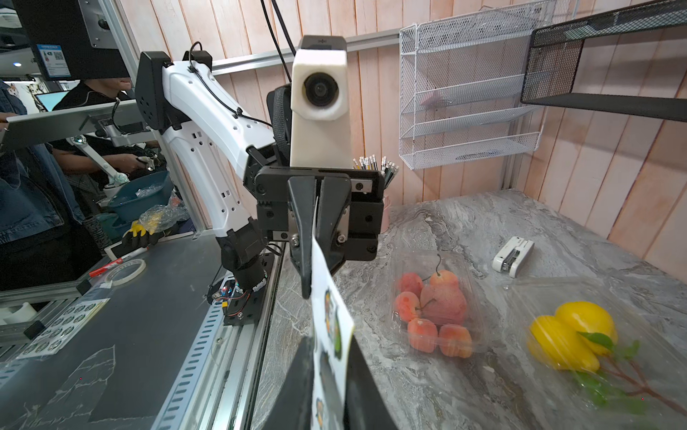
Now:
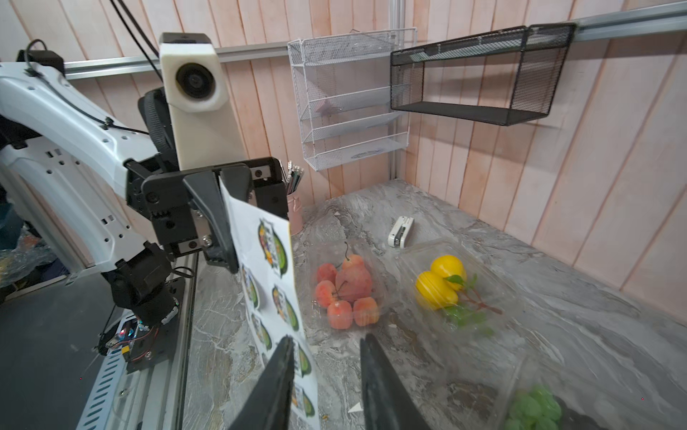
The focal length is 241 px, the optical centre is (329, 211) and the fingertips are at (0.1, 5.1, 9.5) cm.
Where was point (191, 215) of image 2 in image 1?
[287, 212]
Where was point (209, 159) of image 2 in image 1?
[317, 161]
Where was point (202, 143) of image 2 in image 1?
[314, 147]
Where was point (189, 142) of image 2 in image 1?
[302, 145]
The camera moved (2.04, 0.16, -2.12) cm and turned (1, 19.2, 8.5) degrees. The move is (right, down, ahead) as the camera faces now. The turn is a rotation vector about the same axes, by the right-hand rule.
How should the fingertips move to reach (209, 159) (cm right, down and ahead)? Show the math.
Match in image 1: (317, 161)
Lens distortion: small
Corrected for the turn = (317, 161) rotated by (-1, -19.2, -8.5) degrees = (224, 170)
Disparity in x = 224 − 209 = 15 px
Pixels from centre = 224 − 329 = -105 px
Depth = (focal length × move right − pixels from centre × move ahead) ÷ disparity = (241 × 2.04 − (-105) × (-2.12)) ÷ 15 = (491.64 − 222.6) ÷ 15 = 269.04 ÷ 15 = 17.9 cm
Right of the camera ≈ -8.9 cm
Down from the camera ≈ -3.6 cm
From the fingertips = (right, down, depth) − fingertips = (-8.9, -3.6, 17.9) − (0.1, 5.1, 9.5) = (-9.0, -8.7, 8.4) cm
Between the fingers? no
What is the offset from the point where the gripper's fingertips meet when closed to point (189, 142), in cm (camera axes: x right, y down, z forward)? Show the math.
Match in image 1: (302, 145)
Lens distortion: small, but non-square pixels can throw off triangulation
Depth by eye ≈ 17.3 cm
Right of the camera ≈ -10.1 cm
Down from the camera ≈ -4.7 cm
From the fingertips = (right, down, depth) − fingertips = (-10.1, -4.7, 17.3) − (0.1, 5.1, 9.5) = (-10.2, -9.8, 7.8) cm
Between the fingers? no
